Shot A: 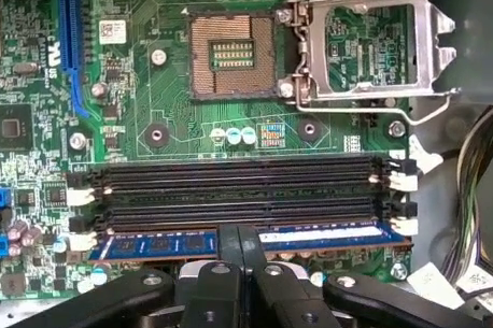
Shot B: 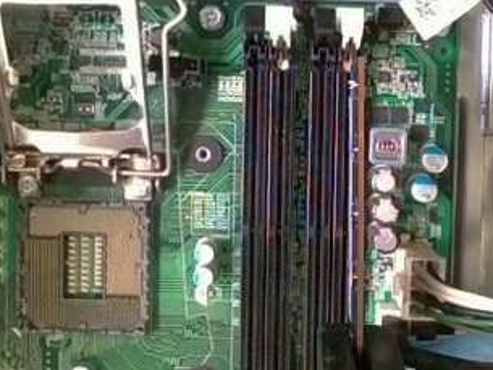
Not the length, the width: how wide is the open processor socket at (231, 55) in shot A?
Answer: 3.9 cm
